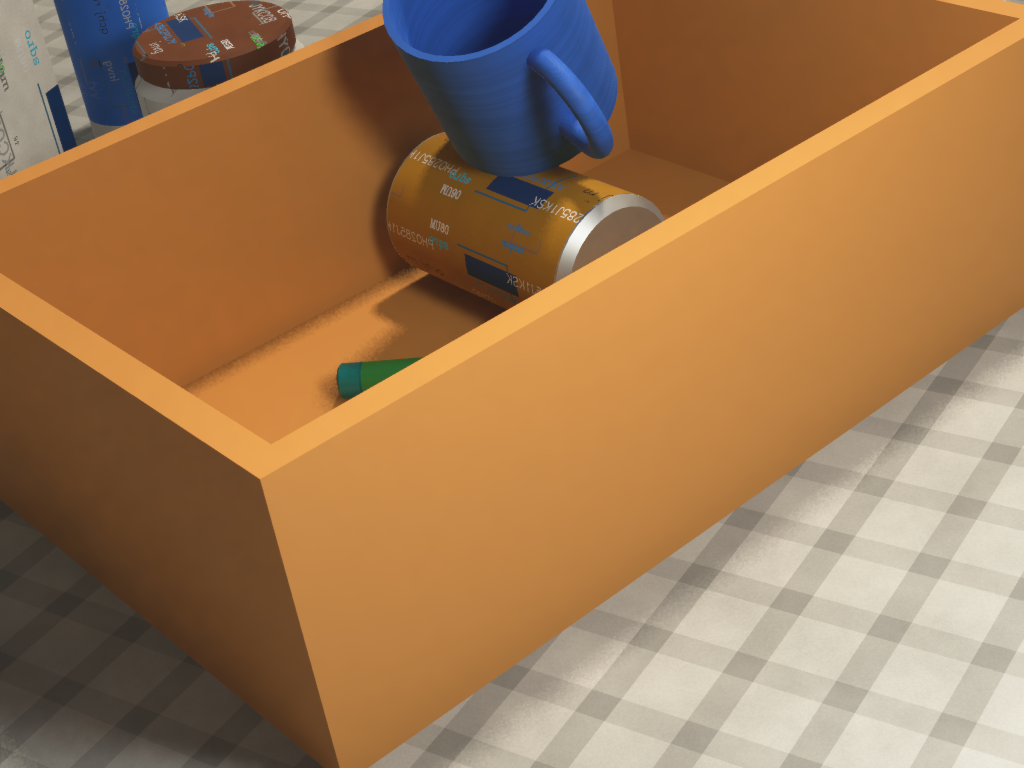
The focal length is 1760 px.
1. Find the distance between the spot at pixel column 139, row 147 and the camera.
71.8 centimetres.
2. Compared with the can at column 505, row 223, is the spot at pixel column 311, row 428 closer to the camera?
Yes
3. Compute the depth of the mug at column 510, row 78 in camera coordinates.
Maybe 69.5 centimetres.
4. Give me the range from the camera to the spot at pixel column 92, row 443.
59.5 centimetres, roughly.
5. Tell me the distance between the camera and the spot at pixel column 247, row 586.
Around 54.1 centimetres.
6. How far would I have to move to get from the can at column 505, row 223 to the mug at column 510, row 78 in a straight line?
approx 6.7 centimetres
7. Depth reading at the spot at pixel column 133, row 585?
The camera is 63.4 centimetres from the spot at pixel column 133, row 585.
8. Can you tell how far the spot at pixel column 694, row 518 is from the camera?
The depth is 63.1 centimetres.
